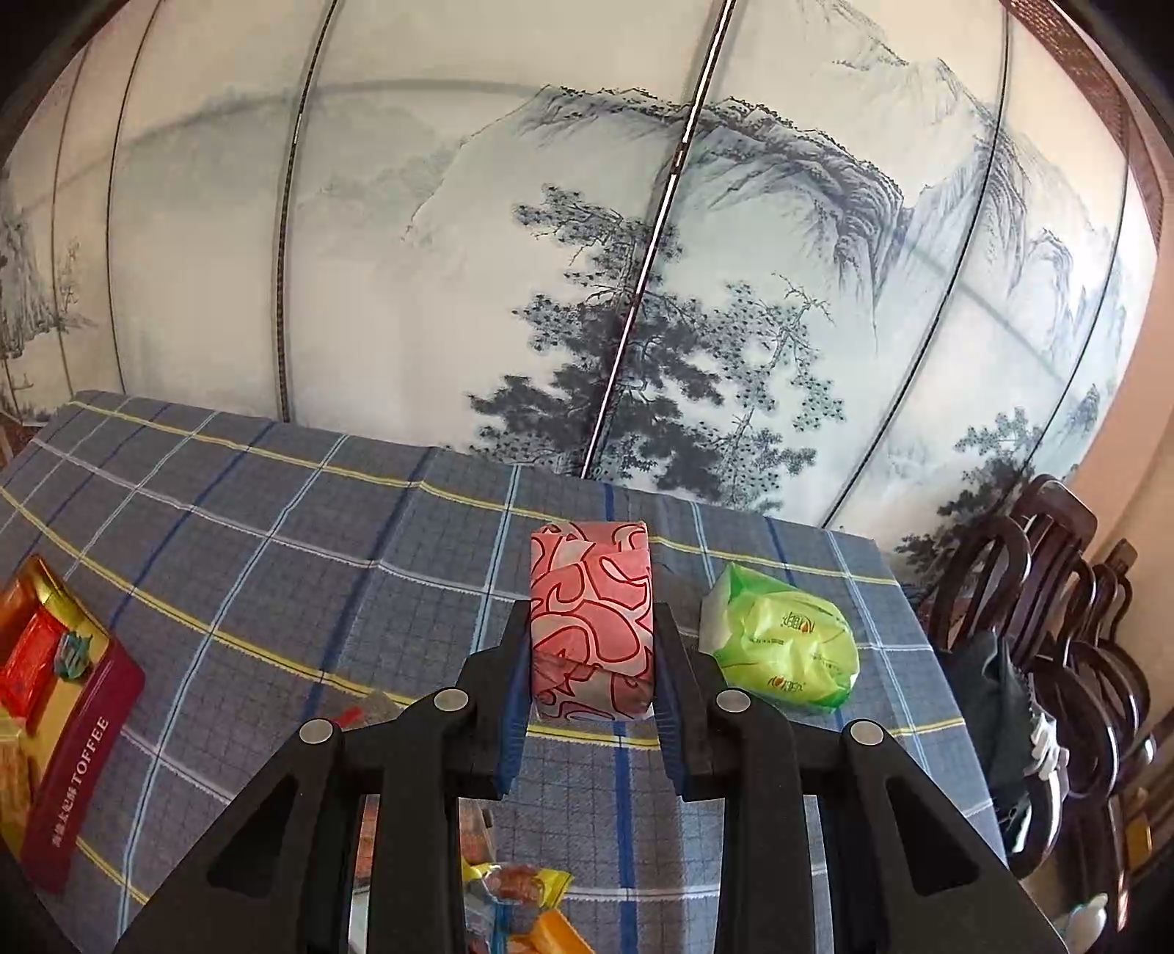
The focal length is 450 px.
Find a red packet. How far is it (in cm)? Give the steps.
Location: (588, 571)
Opposite edges: (530, 622), (651, 620)
Span in pixels = sqrt((651 - 530)**2 + (622 - 620)**2) = 121 px
Actual span ~ 2.9 cm
Depth = focal length * actual span / span in pixels = 450 * 2.9 / 121 = 10.8 cm
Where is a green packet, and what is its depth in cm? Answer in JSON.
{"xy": [776, 641], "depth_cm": 31.4}
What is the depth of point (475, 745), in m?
0.070
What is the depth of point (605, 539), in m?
0.120
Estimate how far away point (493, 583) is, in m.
0.361
